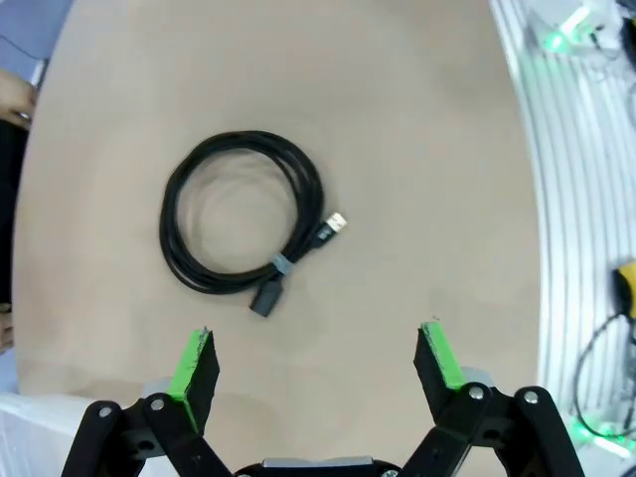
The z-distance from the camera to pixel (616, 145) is 447 mm.
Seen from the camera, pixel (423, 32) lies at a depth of 334 mm.
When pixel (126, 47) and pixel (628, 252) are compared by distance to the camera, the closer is pixel (126, 47).
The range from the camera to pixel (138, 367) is 313 mm.
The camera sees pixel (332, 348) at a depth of 304 mm.
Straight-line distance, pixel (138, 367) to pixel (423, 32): 459 mm.
